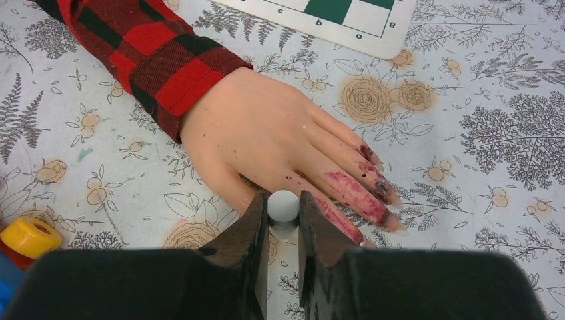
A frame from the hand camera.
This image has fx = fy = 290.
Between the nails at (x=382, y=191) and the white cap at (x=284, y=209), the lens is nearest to the white cap.
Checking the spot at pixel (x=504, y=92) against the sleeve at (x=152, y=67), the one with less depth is the sleeve at (x=152, y=67).
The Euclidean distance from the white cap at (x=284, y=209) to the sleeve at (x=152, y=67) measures 0.120 metres.
